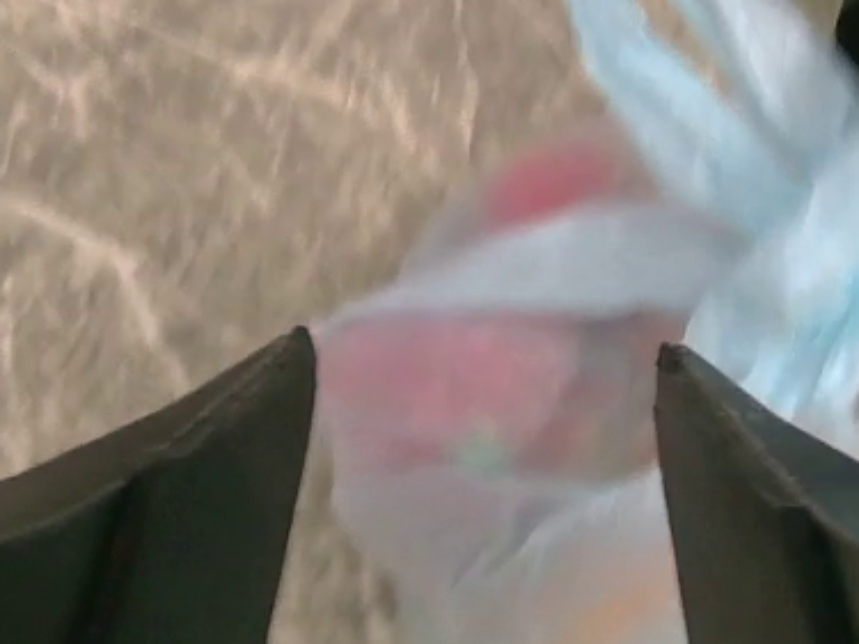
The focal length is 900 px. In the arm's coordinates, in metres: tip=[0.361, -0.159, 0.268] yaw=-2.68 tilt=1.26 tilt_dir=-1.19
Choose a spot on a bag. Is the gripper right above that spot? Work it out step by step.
Bag: at (825, 246)
Spot straight below the gripper: (363, 506)
Offset right in the picture ≈ 0.092 m
Offset up in the picture ≈ 0.044 m
Picture right, in the arm's axes = (cos(yaw), sin(yaw)) = (cos(-2.68), sin(-2.68)) = (-0.895, -0.445)
Picture up, in the arm's axes = (-sin(yaw), cos(yaw)) = (0.445, -0.895)
Move = offset right × picture right + offset up × picture up = 0.092 × (-0.895, -0.445) + 0.044 × (0.445, -0.895) = (-0.063, -0.080) m
New position = tip + move = (0.361, -0.159) + (-0.063, -0.080) = (0.298, -0.239) m
Length of the move = √((-0.063)² + (-0.080)²) = 0.102 m
Lined up (within 0.02 m)? 0.102 ≥ 0.02, so no
